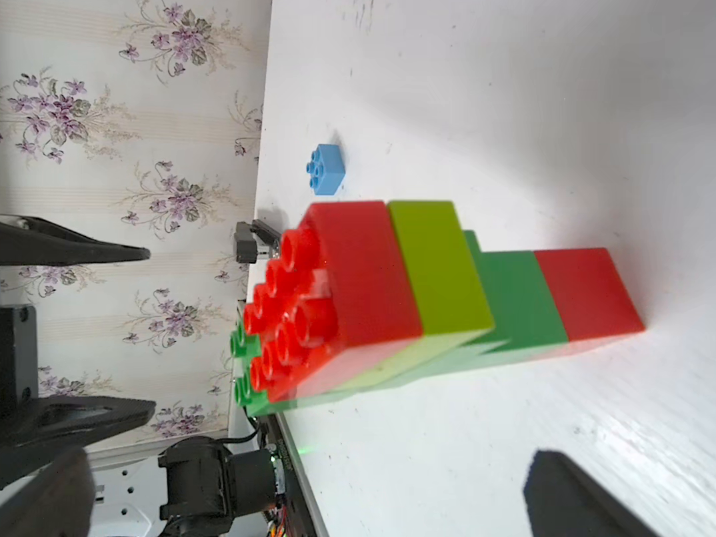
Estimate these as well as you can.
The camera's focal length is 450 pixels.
(1) In the frame, are the gripper jaws left or right of the small blue brick at (323,169)?
a: left
b: right
Solution: a
(2) Would carrying the green brick at (443,277) to the small blue brick at (323,169) move it farther from the camera or closer to the camera?
a: farther
b: closer
Solution: a
(3) If the small blue brick at (323,169) were picked up and set down at the green brick at (443,277), which way would it have moved across the image: left or right?
a: left
b: right
Solution: b
(4) Ignoring horizontal offset, is the green brick at (443,277) down or up from the small blue brick at (323,169) in the frame?
a: down
b: up
Solution: a
